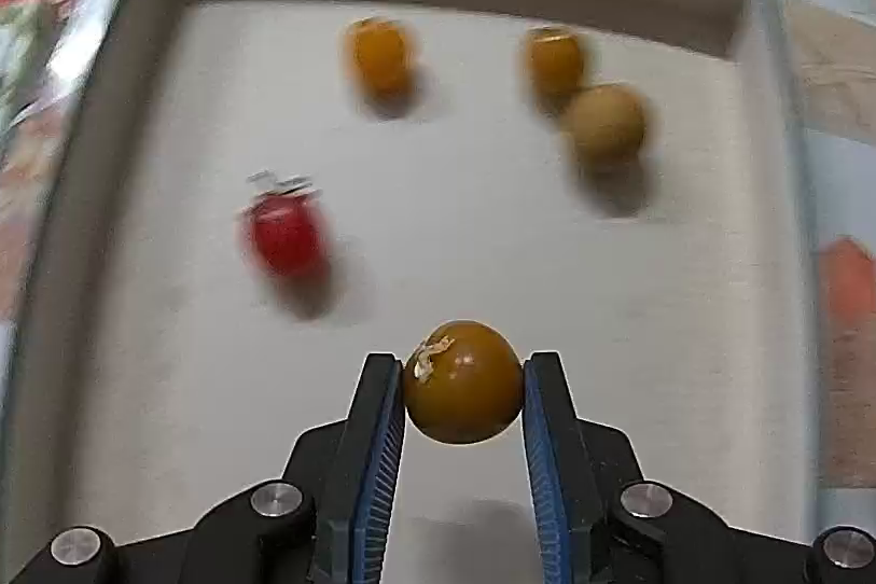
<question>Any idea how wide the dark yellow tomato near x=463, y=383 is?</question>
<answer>0.021 m</answer>
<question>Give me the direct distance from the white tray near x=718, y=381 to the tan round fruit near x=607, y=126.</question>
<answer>0.083 m</answer>
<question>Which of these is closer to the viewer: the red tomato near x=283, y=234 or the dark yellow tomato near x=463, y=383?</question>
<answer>the dark yellow tomato</answer>
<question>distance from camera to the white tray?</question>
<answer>0.183 m</answer>
